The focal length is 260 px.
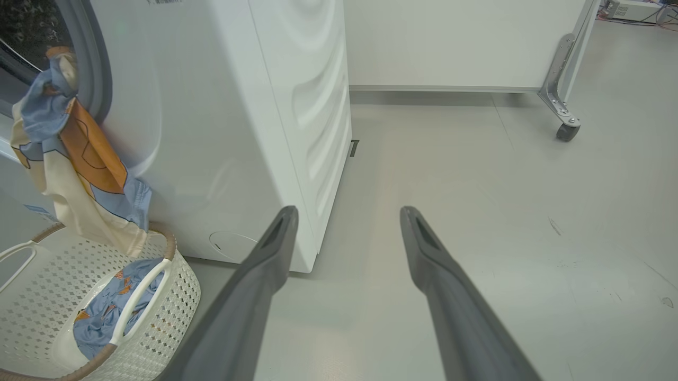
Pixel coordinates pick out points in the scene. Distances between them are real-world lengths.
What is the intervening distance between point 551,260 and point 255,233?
524 millimetres

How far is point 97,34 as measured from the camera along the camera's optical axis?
0.222 metres

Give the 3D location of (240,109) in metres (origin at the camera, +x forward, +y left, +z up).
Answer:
(0.233, 0.087, 0.069)

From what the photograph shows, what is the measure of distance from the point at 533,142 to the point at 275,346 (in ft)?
2.618

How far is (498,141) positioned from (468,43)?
28.8 centimetres

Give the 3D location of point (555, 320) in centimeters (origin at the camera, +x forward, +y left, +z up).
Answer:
(38.9, -34.3, -21.2)

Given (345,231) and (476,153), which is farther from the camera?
(476,153)

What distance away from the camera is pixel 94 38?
0.224 metres

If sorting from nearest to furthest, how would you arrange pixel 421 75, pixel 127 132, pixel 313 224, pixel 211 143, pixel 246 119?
1. pixel 246 119
2. pixel 211 143
3. pixel 127 132
4. pixel 313 224
5. pixel 421 75

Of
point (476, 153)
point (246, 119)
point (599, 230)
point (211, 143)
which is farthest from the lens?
point (476, 153)

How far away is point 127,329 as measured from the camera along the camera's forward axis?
1.022 ft

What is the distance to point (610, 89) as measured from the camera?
34.54 inches

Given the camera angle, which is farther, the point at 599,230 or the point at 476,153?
the point at 476,153

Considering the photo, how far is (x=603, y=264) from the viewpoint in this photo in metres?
0.446

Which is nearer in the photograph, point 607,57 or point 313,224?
point 313,224

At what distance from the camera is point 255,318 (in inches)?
2.55

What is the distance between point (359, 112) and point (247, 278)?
85.7 cm

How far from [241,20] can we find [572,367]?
1.916ft

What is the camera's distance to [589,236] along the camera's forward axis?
1.603 feet

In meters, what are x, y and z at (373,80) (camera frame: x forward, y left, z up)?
(0.823, -0.117, 0.337)

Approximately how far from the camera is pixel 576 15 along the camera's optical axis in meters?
0.639

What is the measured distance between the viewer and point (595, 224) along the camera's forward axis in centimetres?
50.6

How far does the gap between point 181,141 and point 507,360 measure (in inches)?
12.11
